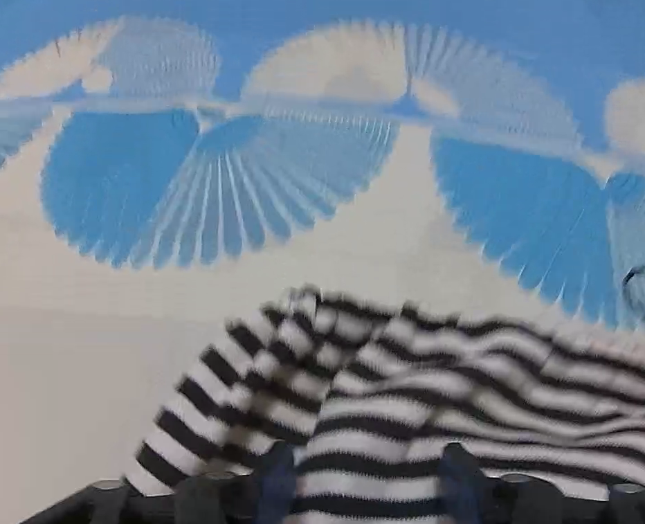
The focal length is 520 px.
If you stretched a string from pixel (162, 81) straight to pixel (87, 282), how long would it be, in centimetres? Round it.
around 20cm

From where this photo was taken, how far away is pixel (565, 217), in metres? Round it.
around 0.32m

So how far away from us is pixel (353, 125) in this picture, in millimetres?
around 363mm

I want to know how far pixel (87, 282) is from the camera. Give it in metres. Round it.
around 0.29m

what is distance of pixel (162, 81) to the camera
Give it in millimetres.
around 402mm

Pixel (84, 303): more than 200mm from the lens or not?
yes

